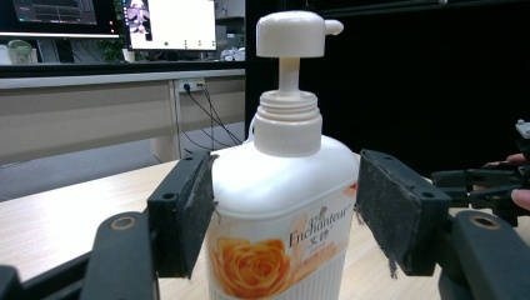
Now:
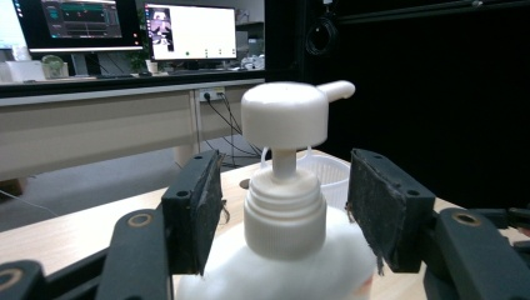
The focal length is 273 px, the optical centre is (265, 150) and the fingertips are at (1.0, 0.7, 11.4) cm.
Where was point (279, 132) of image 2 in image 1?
[289, 45]
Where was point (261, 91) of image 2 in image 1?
[274, 14]
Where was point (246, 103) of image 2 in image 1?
[261, 21]
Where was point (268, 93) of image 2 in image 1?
[279, 14]
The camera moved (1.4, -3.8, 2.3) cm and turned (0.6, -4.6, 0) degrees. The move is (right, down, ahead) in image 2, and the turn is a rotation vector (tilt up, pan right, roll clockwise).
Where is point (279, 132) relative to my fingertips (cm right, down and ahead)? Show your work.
Match in image 1: (289, 45)
Lens distortion: small
Corrected for the turn = (289, 45) rotated by (-0.6, 4.6, 0) degrees = (311, 47)
Parallax in y = 47 - 132 = -85 px
Pixels from centre = 47 - 150 = -103 px
Depth = (focal length · move down - pixels from centre · move ahead) / parallax = (273 · (-3.8) - (-103) · 2.3) / (-85) = (-1037.4 - (-236.9)) / (-85) = -800.5 / (-85) = 9.4 cm
Right of the camera = (x - centre x) · depth / focal length = (279 - 265) · 9.4 / 273 = 0.5 cm
Down from the camera = (y - centre y) · depth / focal length = (132 - 150) · 9.4 / 273 = -0.6 cm
From the fingertips = (right, down, depth) - fingertips = (0.5, -0.6, 9.4) - (1.0, 0.7, 11.4) = (-0.5, -1.3, -2.0) cm
Between the fingers? no
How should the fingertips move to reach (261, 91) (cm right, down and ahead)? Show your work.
Match in image 1: (274, 14)
Lens distortion: small
Corrected for the turn = (274, 14) rotated by (-0.6, 4.6, 0) degrees = (296, 17)
Parallax in y = 17 - 91 = -74 px
Pixels from centre = 17 - 150 = -133 px
Depth = (focal length · move down - pixels from centre · move ahead) / parallax = (273 · (-3.8) - (-133) · 2.3) / (-74) = (-1037.4 - (-305.9)) / (-74) = -731.5 / (-74) = 9.9 cm
Right of the camera = (x - centre x) · depth / focal length = (261 - 265) · 9.9 / 273 = -0.1 cm
Down from the camera = (y - centre y) · depth / focal length = (91 - 150) · 9.9 / 273 = -2.1 cm
From the fingertips = (right, down, depth) - fingertips = (-0.1, -2.1, 9.9) - (1.0, 0.7, 11.4) = (-1.1, -2.8, -1.5) cm
Between the fingers? no
